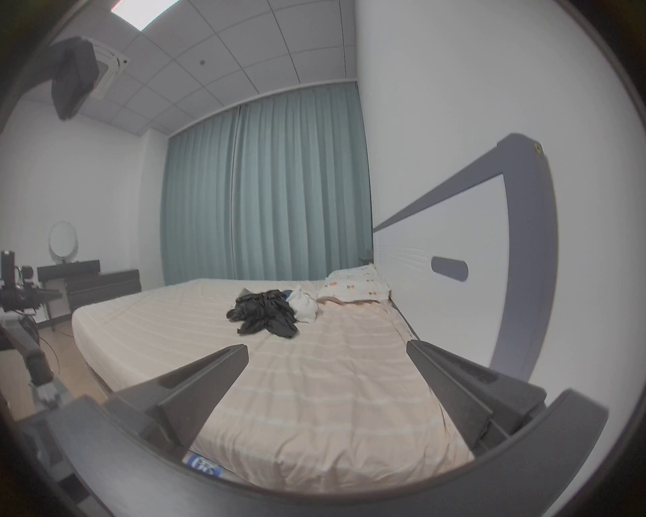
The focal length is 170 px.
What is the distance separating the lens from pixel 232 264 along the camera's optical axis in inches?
83.59

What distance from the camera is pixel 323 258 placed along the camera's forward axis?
1.954 metres

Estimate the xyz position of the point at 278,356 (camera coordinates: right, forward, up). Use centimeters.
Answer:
(-13.6, 48.6, -29.9)

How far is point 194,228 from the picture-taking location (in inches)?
86.22

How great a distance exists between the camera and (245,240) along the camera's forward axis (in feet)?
6.816

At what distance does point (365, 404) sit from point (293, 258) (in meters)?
1.787

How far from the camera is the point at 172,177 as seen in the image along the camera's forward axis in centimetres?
220.6

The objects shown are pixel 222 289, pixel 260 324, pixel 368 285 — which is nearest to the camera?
pixel 260 324

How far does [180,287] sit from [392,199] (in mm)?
1886

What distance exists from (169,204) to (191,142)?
3.539 ft

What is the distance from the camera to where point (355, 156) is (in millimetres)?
1799

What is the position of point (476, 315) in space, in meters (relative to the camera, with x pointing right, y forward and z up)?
(0.256, 0.223, -0.094)

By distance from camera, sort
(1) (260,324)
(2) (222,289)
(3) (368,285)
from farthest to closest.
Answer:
(2) (222,289) > (3) (368,285) > (1) (260,324)

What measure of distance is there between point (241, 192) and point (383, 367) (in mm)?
2319

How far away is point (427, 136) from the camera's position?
0.347 m

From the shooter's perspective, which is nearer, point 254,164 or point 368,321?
point 368,321

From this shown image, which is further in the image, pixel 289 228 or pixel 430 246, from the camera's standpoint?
pixel 289 228

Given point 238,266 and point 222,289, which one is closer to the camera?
point 222,289

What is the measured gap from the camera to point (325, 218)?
1.919m

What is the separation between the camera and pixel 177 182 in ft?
7.203

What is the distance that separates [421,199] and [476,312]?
0.348 m

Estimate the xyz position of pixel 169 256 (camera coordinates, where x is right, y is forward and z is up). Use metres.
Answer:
(-2.561, 2.333, 0.044)

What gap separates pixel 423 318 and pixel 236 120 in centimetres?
307.9
